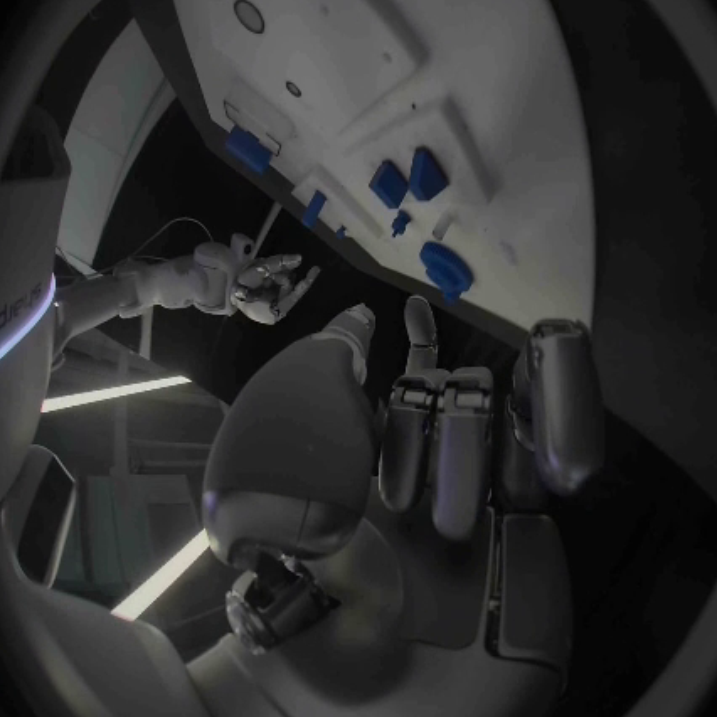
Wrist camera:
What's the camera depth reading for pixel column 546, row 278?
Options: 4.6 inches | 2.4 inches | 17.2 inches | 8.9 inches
4.6 inches
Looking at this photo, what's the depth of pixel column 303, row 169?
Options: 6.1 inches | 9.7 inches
9.7 inches
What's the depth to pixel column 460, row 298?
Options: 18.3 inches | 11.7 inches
11.7 inches
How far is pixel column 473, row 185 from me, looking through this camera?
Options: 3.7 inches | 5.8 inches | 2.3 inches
3.7 inches
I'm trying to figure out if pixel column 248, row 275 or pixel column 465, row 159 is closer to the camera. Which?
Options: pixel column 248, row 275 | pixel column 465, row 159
pixel column 465, row 159
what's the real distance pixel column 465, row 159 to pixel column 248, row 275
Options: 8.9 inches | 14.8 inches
14.8 inches
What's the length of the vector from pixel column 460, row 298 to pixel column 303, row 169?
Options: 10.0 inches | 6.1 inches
10.0 inches
